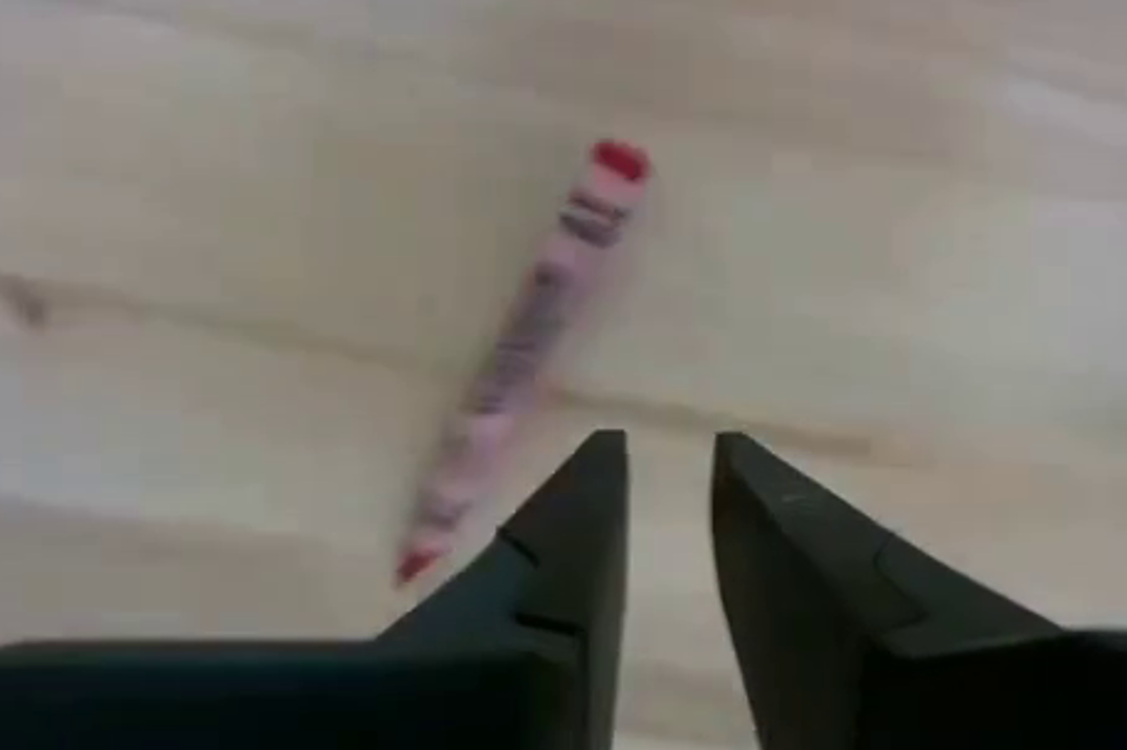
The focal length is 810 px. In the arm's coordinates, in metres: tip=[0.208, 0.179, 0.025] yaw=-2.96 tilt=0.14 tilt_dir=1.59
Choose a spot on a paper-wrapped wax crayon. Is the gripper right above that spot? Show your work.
Paper-wrapped wax crayon: at (521, 358)
Where the gripper would land: (675, 359)
Gap right in the image ~ -0.025 m
Gap up in the image ~ 0.000 m
Image right, in the arm's axes = (cos(yaw), sin(yaw)) = (cos(-2.96), sin(-2.96)) = (-0.984, -0.181)
Image up, in the arm's axes = (-sin(yaw), cos(yaw)) = (0.181, -0.984)
Move = gap right * image right + gap up * image up = -0.025 * (-0.984, -0.181) + 0.000 * (0.181, -0.984) = (0.025, 0.005) m
New position = tip + move = (0.208, 0.179) + (0.025, 0.005) = (0.233, 0.184) m
Length of the move = sqrt(0.025**2 + 0.005**2) = 0.025 m
Lined up (within 0.02 m)? 0.025 >= 0.02, so no
